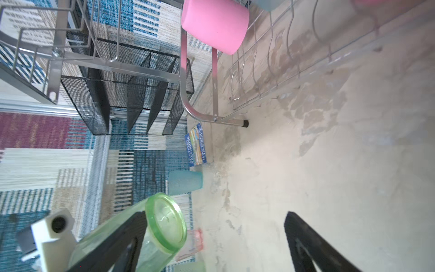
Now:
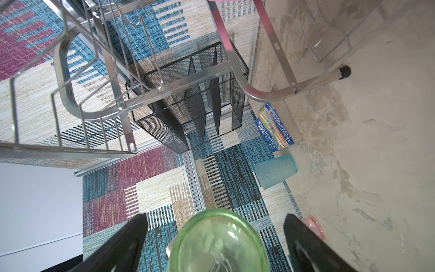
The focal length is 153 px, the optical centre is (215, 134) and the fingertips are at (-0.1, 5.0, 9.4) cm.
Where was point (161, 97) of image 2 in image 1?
[102, 68]
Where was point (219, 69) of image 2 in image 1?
[170, 77]
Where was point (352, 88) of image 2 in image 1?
[246, 135]
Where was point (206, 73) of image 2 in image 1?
[158, 73]
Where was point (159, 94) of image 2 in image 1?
[104, 65]
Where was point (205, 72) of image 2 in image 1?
[158, 72]
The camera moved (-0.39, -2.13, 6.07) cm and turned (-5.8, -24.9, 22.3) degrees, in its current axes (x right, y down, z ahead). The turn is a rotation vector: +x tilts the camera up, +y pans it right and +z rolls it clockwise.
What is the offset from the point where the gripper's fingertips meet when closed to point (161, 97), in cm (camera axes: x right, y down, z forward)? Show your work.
Same point in image 1: (102, 68)
Lens distortion: small
With the camera's turn undone = (102, 68) rotated by (5.8, 24.9, -22.3) degrees = (165, 94)
Parallax in x = 165 - 161 = 4 px, too small to triangulate
Depth by eye: about 23.3 cm
Right of the camera: about -8.1 cm
Down from the camera: about -5.2 cm
Offset = (right, down, depth) - fingertips = (-8.1, -5.2, 23.3) - (-0.1, 5.0, 9.4) = (-8.0, -10.2, 13.9) cm
If I closed now, would that point be between the fingertips? no
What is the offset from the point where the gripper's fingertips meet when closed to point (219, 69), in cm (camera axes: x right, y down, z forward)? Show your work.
Same point in image 1: (170, 77)
Lens distortion: small
With the camera's turn undone = (170, 77) rotated by (5.8, 24.9, -22.3) degrees = (215, 71)
Parallax in x = 215 - 219 = -4 px, too small to triangulate
Depth by eye: about 23.2 cm
Right of the camera: about 0.6 cm
Down from the camera: about -9.2 cm
Offset = (right, down, depth) - fingertips = (0.6, -9.2, 23.2) - (-0.1, 5.0, 9.4) = (0.7, -14.2, 13.8) cm
If I closed now, would that point be between the fingertips? no
